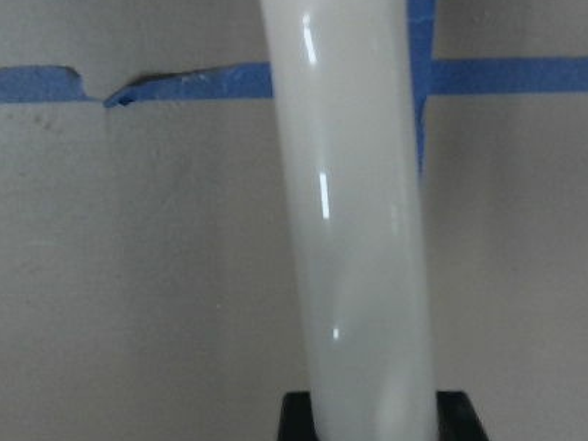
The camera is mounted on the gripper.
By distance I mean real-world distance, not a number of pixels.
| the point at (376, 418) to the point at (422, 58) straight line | 9cm |
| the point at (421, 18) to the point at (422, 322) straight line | 8cm |
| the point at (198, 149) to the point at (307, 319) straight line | 7cm |
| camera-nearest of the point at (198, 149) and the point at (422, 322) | the point at (422, 322) |
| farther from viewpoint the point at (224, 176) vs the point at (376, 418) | the point at (224, 176) |
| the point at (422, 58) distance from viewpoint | 17cm |
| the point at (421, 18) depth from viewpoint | 16cm |
